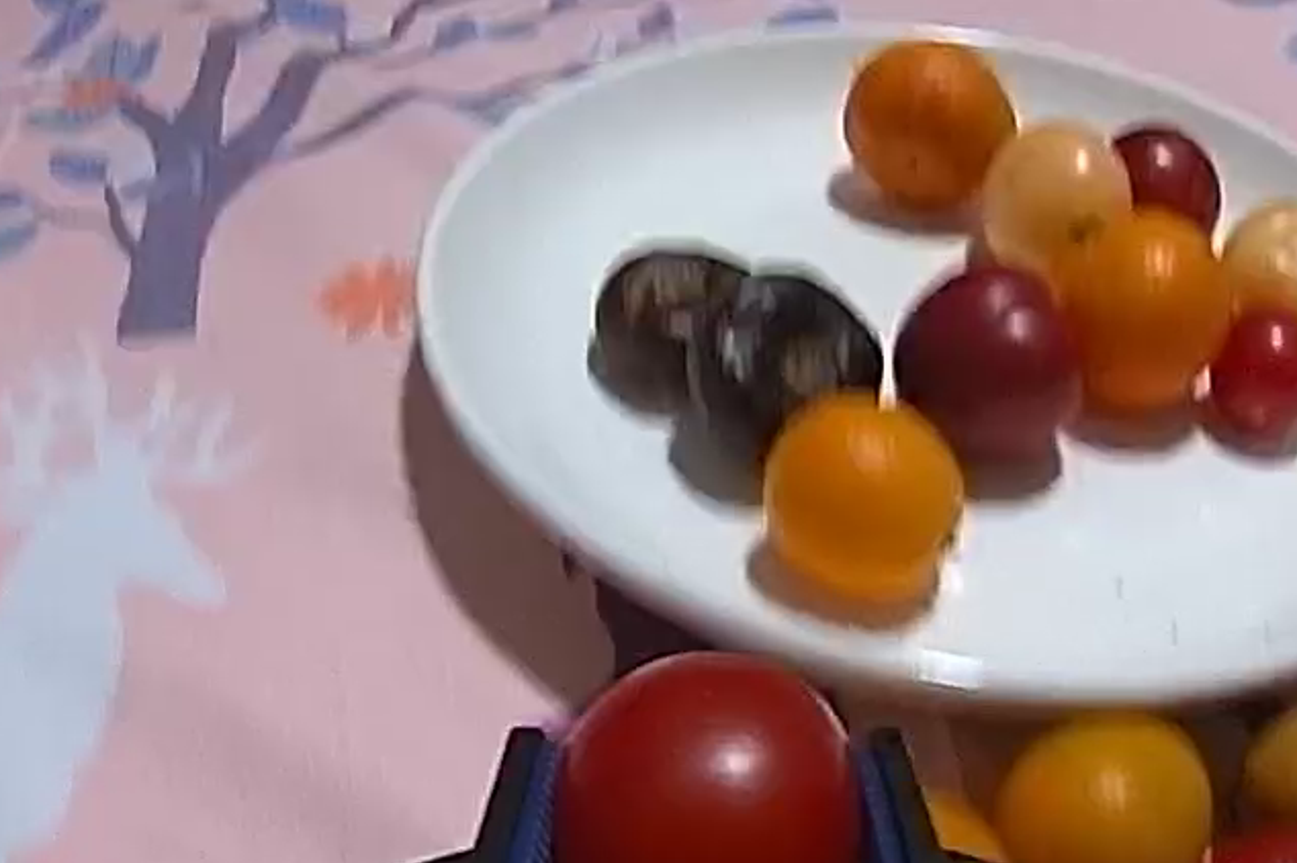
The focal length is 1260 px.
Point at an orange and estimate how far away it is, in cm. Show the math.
Location: (927, 113)
Edges: (868, 179), (986, 62)
Apparent size = √((986 - 868)² + (179 - 62)²) = 166 px
Actual size ≈ 4.6 cm
Distance = focal length · actual size / apparent size = 1260 · 4.6 / 166 = 34.9 cm
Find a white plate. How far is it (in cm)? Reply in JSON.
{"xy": [1179, 575], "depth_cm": 24.6}
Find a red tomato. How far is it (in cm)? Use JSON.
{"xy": [712, 825], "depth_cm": 10.4}
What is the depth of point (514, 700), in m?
0.23
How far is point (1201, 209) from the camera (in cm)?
31.0
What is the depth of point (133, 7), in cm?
47.8
